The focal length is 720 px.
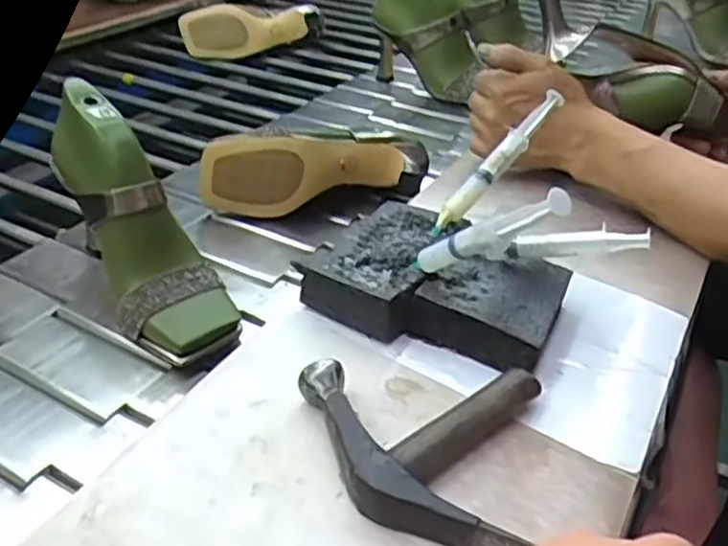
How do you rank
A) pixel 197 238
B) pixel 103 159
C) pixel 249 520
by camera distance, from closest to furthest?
pixel 249 520, pixel 103 159, pixel 197 238

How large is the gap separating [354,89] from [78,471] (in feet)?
2.460

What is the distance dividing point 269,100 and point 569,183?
1.724ft

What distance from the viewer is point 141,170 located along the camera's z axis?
54.6cm

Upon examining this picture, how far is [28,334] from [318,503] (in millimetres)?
316

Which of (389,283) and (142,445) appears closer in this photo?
(142,445)

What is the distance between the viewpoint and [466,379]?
1.491ft

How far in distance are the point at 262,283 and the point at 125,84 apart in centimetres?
58.5

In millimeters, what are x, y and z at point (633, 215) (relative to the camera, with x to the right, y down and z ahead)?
(238, -51, 637)

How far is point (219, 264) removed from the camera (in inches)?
25.82

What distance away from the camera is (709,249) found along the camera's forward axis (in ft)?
1.906

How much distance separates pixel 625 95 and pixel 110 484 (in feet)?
1.953

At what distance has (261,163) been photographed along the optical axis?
686 mm

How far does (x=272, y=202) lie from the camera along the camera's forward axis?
703mm

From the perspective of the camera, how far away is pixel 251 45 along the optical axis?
3.846 feet

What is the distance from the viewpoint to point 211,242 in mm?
731

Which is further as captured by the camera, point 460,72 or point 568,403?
point 460,72

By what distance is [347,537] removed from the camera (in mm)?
354

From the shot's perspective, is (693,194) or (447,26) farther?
(447,26)

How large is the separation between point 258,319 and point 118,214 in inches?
5.33

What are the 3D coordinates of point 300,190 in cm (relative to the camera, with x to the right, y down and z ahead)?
(-6.3, -8.1, 70.8)

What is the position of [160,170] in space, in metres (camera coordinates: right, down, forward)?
(-0.239, -0.120, 0.849)

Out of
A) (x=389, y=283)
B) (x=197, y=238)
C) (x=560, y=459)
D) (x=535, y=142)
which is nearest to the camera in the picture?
(x=560, y=459)
